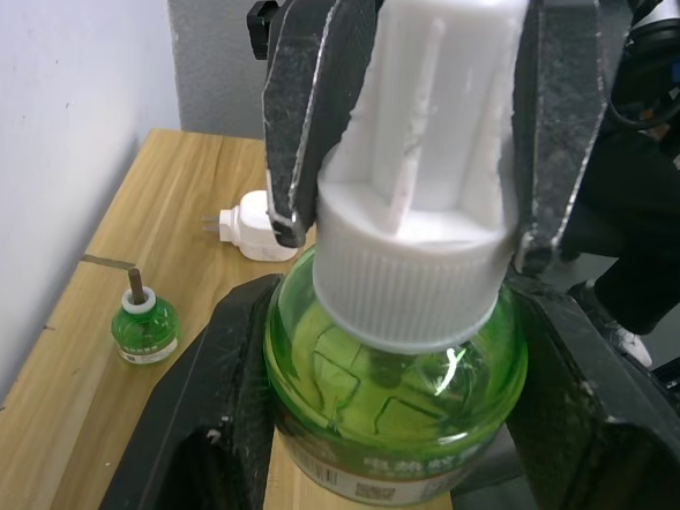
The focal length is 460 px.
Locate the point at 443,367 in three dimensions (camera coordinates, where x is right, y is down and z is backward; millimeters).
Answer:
(15, 16, -65)

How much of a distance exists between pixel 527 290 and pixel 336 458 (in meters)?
0.04

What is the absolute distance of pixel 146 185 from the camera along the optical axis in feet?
1.52

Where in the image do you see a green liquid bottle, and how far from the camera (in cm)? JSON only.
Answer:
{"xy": [391, 388], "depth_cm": 6.4}

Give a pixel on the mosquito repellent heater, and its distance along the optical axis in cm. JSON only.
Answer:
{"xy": [259, 224], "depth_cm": 37.6}

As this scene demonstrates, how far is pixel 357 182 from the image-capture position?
59mm

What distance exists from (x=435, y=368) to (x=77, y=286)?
367 millimetres

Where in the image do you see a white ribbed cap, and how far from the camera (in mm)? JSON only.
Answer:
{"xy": [420, 192], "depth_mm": 54}

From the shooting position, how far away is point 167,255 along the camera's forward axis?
0.39 metres

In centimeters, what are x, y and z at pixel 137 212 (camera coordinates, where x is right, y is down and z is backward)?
(-19.1, -4.0, -43.0)

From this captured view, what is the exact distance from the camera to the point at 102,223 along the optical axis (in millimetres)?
410

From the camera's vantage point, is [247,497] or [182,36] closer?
[247,497]

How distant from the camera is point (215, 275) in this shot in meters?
0.38

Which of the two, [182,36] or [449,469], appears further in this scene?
[182,36]

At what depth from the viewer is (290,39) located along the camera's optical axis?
0.208 ft

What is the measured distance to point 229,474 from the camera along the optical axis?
0.198ft

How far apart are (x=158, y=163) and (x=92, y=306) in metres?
0.20

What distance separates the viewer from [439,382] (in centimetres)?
6.5

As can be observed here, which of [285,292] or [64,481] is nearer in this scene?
[285,292]
